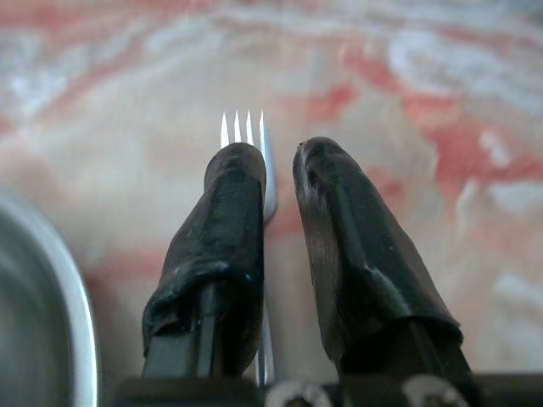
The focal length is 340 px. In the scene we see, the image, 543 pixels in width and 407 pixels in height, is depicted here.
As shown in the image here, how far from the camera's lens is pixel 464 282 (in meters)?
0.130

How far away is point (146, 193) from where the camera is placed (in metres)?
0.156

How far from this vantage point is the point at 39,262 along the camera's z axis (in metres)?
0.101

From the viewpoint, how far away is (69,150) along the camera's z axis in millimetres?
177

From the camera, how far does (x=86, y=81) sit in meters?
0.221

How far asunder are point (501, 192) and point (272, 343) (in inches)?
5.09

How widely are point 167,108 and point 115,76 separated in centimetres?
5.6

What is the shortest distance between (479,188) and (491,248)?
34mm

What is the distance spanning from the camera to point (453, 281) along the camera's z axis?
0.426 ft

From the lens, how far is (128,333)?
114 mm

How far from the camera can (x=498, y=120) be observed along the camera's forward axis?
0.646 feet

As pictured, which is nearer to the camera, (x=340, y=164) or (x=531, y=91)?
(x=340, y=164)

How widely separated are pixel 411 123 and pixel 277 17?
0.537 ft

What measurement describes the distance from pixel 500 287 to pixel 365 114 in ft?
0.369

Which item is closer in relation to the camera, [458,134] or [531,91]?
[458,134]

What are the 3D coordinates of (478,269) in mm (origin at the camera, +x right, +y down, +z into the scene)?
(81, 26, 133)

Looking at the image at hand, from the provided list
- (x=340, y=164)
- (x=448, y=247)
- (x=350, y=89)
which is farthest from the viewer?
(x=350, y=89)

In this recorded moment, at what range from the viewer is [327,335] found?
0.251ft

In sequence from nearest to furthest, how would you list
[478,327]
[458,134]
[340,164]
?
[340,164]
[478,327]
[458,134]

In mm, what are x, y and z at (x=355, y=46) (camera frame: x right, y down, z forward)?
(64, -116, 255)

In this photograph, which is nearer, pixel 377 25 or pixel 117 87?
pixel 117 87

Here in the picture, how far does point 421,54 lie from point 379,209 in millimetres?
228

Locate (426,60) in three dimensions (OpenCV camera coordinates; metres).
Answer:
(0.111, -0.101, 0.244)
